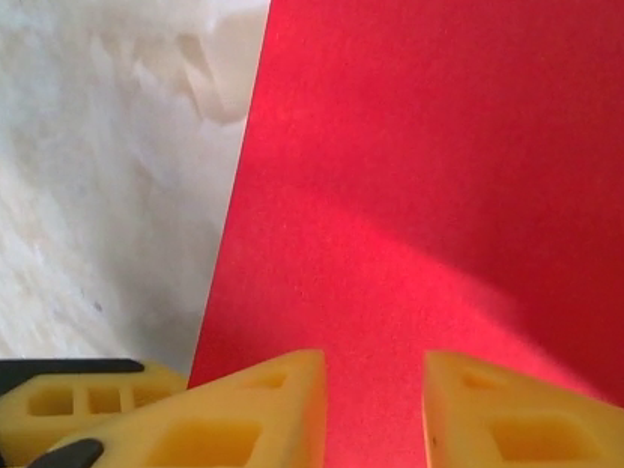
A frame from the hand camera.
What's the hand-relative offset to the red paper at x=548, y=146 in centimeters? 2.6cm to the right, then 3.4cm up, then 1.3cm forward.
